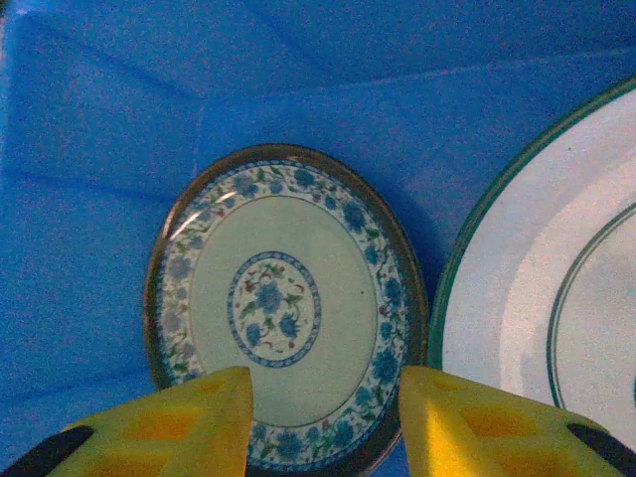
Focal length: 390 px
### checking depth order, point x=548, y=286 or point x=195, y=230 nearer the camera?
point x=548, y=286

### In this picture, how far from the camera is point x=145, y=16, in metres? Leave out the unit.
0.140

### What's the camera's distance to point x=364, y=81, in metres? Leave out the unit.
0.169

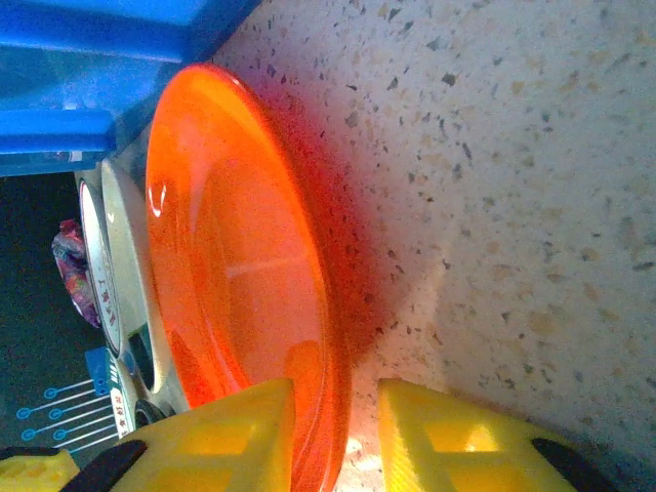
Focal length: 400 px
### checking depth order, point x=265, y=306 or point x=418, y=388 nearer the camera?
point x=418, y=388

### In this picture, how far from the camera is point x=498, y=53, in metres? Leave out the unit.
0.064

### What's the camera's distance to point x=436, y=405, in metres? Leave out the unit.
0.074

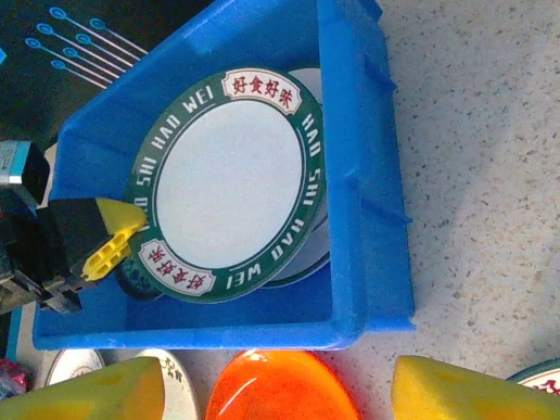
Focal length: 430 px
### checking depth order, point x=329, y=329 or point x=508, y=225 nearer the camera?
point x=329, y=329

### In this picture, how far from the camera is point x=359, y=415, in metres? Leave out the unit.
0.270

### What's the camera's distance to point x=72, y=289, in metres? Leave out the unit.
0.315

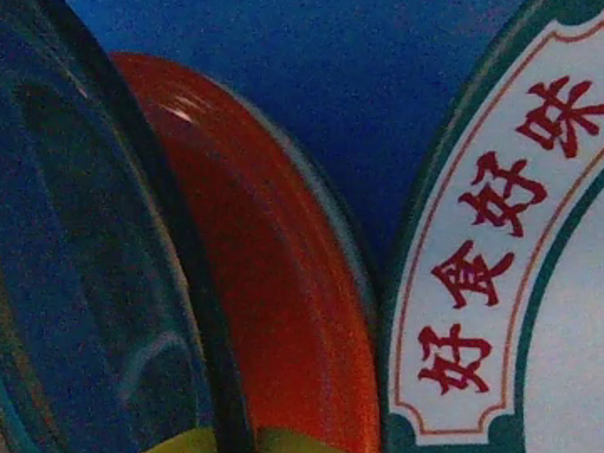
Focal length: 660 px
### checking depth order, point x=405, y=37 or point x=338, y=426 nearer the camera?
point x=338, y=426

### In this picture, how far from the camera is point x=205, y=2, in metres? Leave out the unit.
0.182

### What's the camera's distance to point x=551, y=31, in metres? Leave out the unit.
0.106

